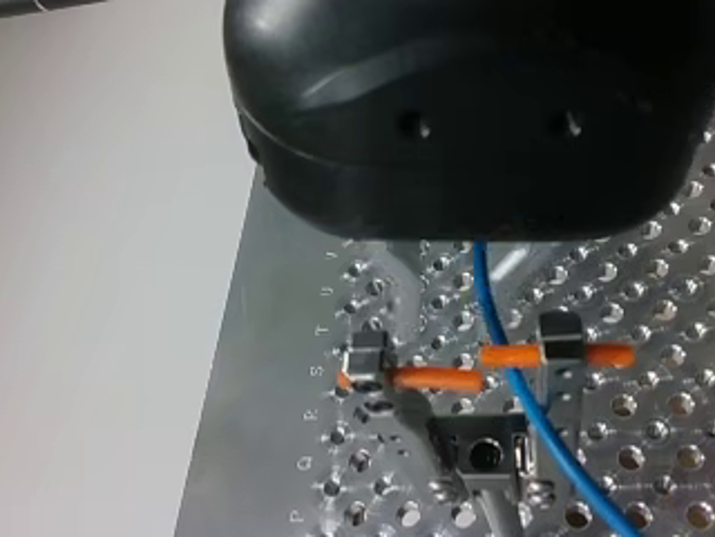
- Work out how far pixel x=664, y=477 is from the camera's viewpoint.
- 22.7 centimetres
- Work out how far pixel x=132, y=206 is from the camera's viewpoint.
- 39.9 centimetres
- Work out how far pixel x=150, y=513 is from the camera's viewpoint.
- 28.8 centimetres
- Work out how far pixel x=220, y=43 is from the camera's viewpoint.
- 47.4 centimetres
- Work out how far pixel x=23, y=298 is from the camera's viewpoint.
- 38.2 centimetres
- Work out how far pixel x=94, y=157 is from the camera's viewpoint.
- 43.8 centimetres
